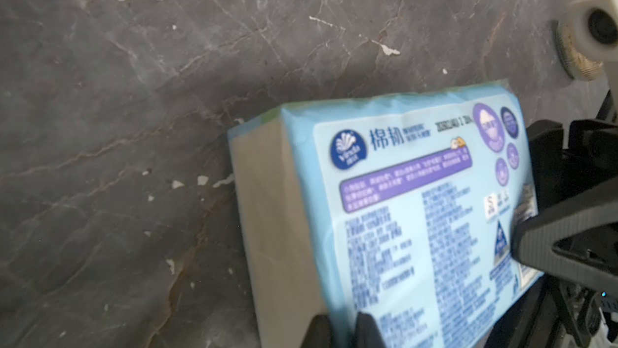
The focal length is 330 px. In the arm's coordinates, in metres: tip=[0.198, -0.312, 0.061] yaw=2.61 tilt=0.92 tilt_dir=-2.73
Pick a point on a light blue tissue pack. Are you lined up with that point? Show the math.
Light blue tissue pack: pixel (414, 167)
Spot straight below the gripper: (262, 293)
Error right in the image ≈ 0.025 m
Error up in the image ≈ 0.044 m
Image right, in the arm's axes = (cos(yaw), sin(yaw)) = (cos(2.61), sin(2.61)) = (-0.862, 0.507)
Image up, in the arm's axes = (-sin(yaw), cos(yaw)) = (-0.507, -0.862)
Move = error right × image right + error up × image up = 0.025 × (-0.862, 0.507) + 0.044 × (-0.507, -0.862) = (-0.044, -0.025) m
Target = tip + move = (0.198, -0.312) + (-0.044, -0.025) = (0.154, -0.337) m
Distance to move = √((-0.044)² + (-0.025)²) = 0.051 m
Lined up (within 0.02 m)? 0.051 ≥ 0.02, so no
